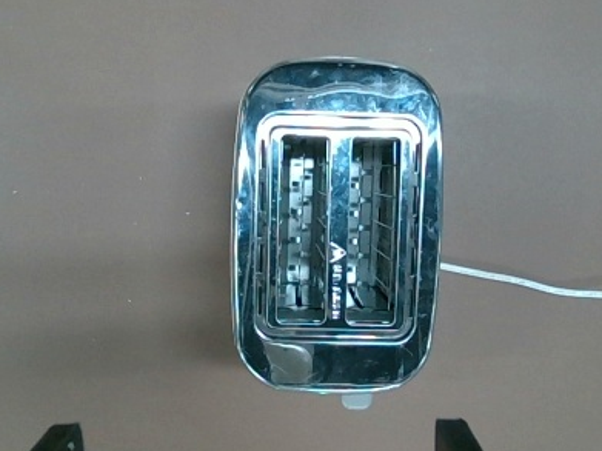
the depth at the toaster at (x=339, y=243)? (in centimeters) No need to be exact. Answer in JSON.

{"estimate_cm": 45}

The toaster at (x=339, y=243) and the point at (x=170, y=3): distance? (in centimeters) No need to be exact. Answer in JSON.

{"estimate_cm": 33}

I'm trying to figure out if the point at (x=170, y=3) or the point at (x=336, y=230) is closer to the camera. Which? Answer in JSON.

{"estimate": "point at (x=336, y=230)"}

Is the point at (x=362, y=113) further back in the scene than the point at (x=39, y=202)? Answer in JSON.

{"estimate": false}

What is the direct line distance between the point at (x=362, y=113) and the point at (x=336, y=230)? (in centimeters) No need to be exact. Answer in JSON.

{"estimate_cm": 9}

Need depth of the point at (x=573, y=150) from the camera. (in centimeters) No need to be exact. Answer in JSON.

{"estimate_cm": 62}

